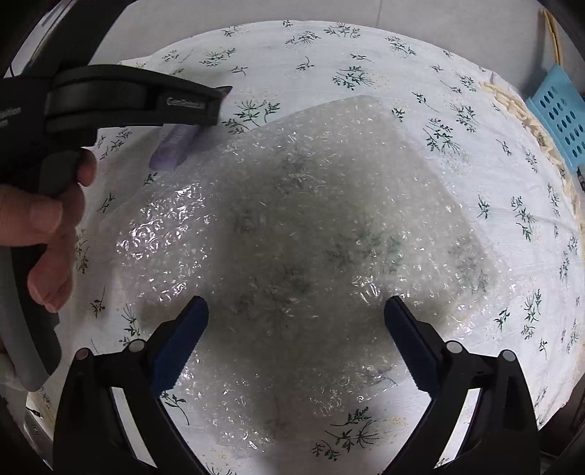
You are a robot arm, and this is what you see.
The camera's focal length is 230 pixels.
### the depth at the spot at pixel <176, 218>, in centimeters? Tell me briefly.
It's 13.1 centimetres away.

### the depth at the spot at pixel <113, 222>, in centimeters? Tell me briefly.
Depth: 13.4 centimetres.

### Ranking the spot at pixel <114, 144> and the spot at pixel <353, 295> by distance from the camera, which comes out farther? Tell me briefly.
I'd go with the spot at pixel <114, 144>.

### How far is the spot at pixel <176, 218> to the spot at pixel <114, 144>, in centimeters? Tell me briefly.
That's roughly 13.8 centimetres.

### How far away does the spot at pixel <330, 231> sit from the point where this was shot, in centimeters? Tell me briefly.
About 12.7 centimetres.

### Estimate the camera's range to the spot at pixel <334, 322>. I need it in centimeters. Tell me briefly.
Close to 11.4 centimetres.

